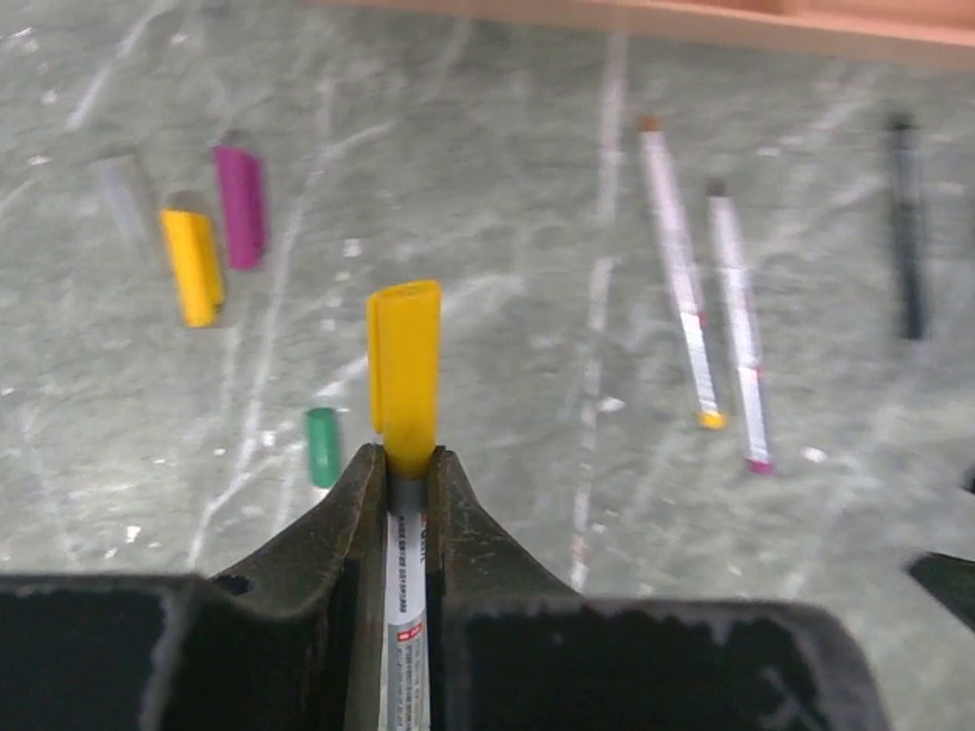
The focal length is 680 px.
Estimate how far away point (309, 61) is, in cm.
23.1
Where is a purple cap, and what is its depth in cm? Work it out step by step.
Position in the image: (235, 162)
Opposite edges: (235, 148), (252, 267)
Size in the image = sqrt((252 - 235)**2 + (267 - 148)**2) = 120 px
True size ~ 4.1 cm
Distance = focal length * true size / size in the image = 680 * 4.1 / 120 = 23.2 cm
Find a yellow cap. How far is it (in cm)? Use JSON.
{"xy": [401, 304], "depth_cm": 12.3}
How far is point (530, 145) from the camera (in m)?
0.253
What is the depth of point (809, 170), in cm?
27.6
